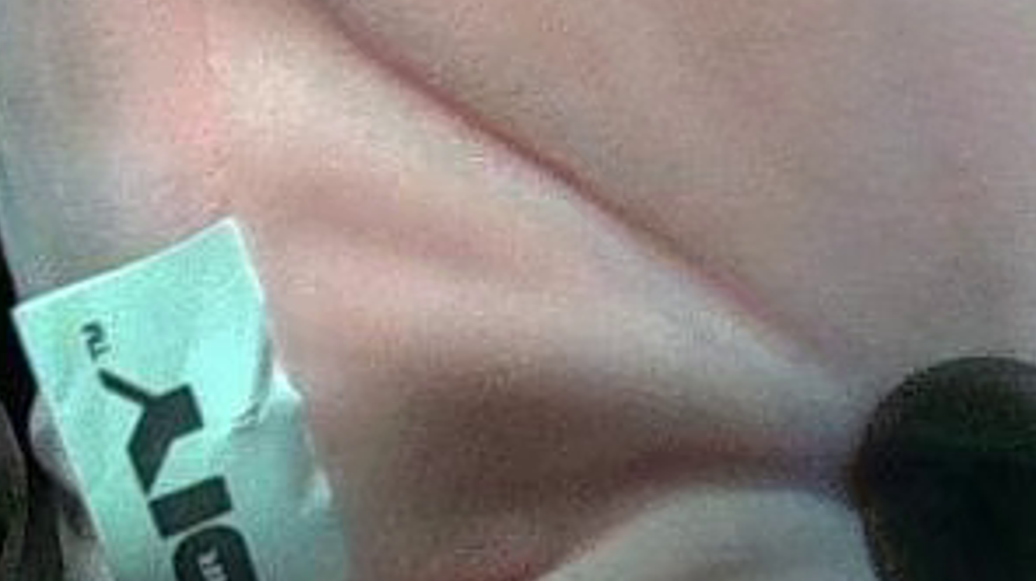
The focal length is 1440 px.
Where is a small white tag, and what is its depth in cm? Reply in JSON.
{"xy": [176, 407], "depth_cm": 9.6}
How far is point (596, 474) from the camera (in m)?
0.099
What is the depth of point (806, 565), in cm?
10.2
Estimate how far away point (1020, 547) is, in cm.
8.9
